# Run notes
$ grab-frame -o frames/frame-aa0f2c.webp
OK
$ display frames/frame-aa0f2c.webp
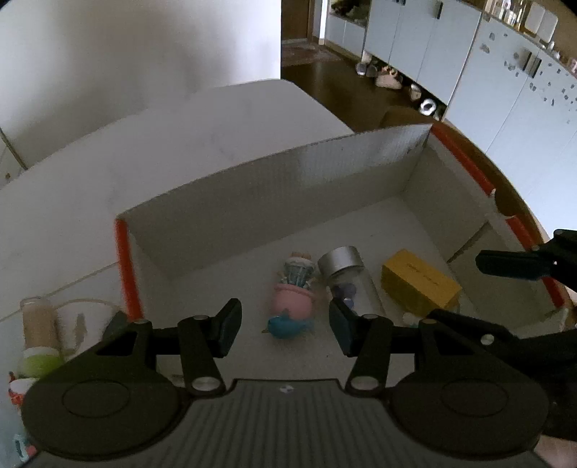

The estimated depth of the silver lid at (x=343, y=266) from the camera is 8.8 inches.
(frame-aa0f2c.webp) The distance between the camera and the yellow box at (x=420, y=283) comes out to 8.0 inches.
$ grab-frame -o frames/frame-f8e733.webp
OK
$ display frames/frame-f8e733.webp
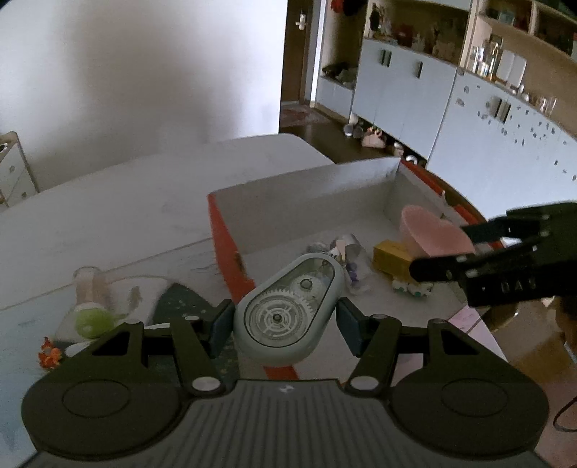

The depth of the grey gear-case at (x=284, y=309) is 5.5 inches.
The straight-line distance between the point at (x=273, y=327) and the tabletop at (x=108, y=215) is 15.3 inches.
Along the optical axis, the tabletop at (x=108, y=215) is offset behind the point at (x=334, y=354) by 4.7 inches.
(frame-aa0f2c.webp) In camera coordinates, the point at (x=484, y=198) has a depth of 7.3 inches.
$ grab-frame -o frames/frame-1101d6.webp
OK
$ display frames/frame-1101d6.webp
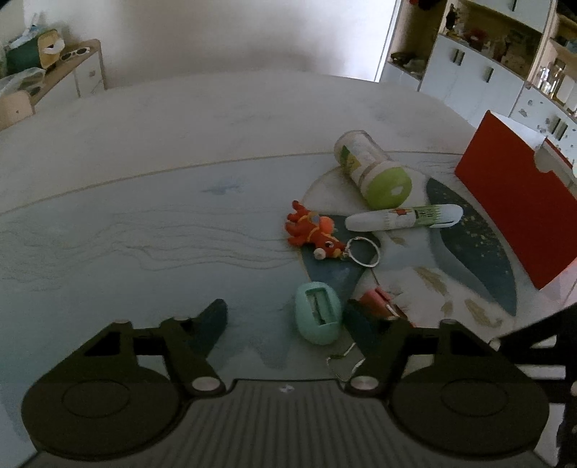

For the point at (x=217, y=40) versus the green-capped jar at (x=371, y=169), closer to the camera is the green-capped jar at (x=371, y=169).
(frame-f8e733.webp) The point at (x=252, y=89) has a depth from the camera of 43.2 inches.
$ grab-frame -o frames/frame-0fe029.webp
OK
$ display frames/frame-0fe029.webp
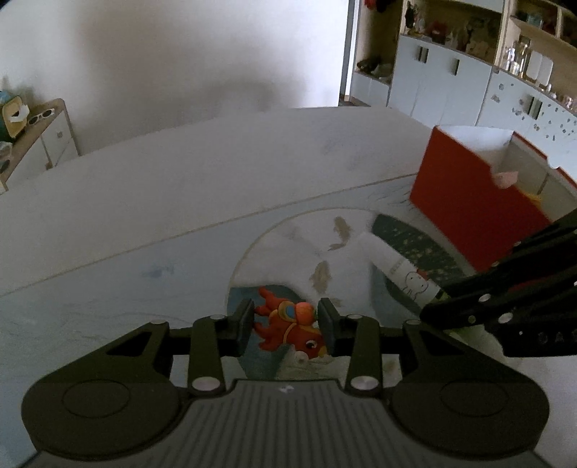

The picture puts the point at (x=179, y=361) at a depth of 7.1 inches.
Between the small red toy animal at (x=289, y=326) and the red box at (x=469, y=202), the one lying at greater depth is the red box.
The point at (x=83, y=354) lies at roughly 6.7 inches from the camera.
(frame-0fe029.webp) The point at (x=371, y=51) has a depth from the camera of 90.1 inches.
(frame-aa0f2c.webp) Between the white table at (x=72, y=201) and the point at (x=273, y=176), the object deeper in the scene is the white table at (x=72, y=201).
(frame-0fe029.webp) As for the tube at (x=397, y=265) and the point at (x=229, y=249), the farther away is the point at (x=229, y=249).
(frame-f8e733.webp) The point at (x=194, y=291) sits 12.0 inches from the camera.
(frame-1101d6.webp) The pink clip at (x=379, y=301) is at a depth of 6.1 inches.
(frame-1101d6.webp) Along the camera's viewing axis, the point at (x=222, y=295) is 6.7 inches out.
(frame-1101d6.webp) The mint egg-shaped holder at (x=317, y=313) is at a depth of 6.0 inches.
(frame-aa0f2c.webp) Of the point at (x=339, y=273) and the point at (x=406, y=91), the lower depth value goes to the point at (x=339, y=273).
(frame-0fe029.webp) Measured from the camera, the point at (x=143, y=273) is 9.2 inches away.
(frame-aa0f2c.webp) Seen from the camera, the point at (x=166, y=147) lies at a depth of 13.5 inches.
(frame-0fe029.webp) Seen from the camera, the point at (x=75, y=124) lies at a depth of 29.7 inches.
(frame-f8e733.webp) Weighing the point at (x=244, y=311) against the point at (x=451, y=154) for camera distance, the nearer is the point at (x=244, y=311).
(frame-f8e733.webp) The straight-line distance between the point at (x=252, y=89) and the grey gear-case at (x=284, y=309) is 48.2 inches.
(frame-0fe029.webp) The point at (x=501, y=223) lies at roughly 8.1 inches from the camera.
